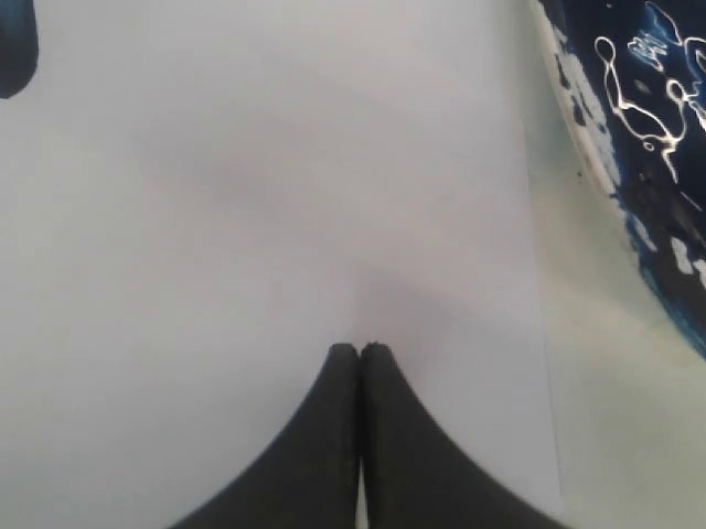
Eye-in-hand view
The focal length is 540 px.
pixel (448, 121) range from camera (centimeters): 15.4
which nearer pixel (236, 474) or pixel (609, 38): pixel (236, 474)
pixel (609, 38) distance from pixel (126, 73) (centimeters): 13.5
